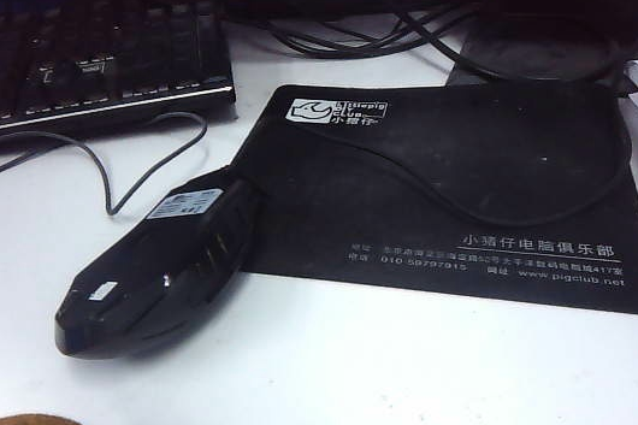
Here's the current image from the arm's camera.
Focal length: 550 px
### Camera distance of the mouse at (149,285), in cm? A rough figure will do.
22 centimetres or so.

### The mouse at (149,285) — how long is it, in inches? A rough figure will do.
That's around 4 inches.

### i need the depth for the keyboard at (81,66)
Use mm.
Roughly 399 millimetres from the viewpoint.

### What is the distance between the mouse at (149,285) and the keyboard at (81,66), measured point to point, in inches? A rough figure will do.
I'd say 10 inches.

